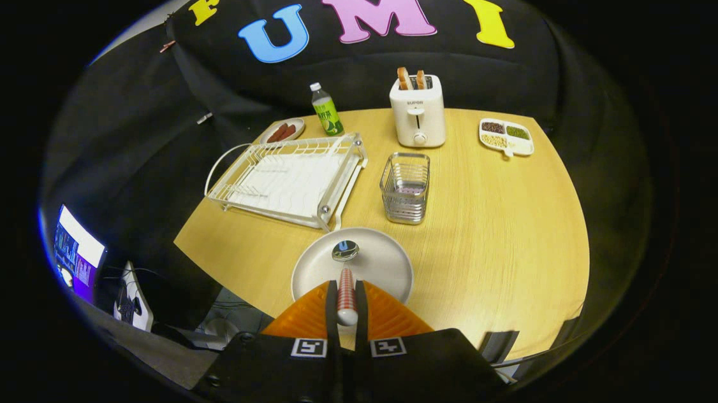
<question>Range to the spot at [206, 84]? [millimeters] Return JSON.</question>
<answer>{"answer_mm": 697}</answer>
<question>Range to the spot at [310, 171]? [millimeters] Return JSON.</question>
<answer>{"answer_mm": 517}</answer>
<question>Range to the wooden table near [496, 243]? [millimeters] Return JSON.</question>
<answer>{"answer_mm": 278}</answer>
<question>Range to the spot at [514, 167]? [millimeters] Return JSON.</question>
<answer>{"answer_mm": 365}</answer>
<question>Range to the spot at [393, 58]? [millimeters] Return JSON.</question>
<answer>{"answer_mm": 550}</answer>
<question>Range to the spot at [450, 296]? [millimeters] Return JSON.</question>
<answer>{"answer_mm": 247}</answer>
